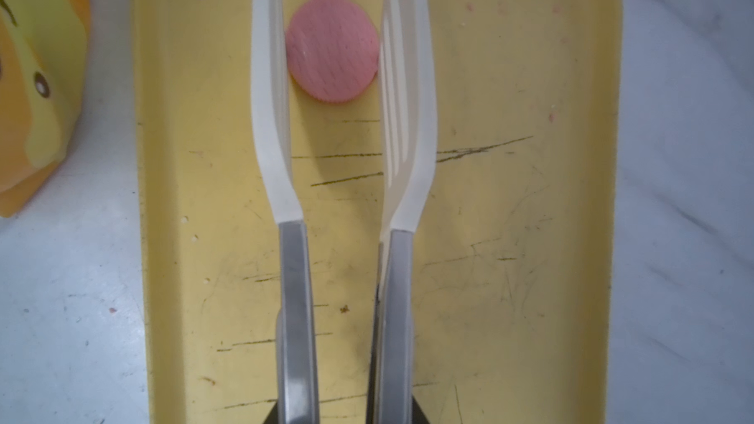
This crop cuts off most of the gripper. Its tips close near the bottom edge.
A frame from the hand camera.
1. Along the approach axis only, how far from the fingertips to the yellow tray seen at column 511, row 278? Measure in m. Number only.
0.06
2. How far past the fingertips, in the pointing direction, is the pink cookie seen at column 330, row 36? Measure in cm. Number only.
9
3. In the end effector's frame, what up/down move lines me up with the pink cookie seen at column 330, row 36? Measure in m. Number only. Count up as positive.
0.11
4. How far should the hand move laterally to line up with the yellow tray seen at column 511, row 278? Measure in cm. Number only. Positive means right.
9
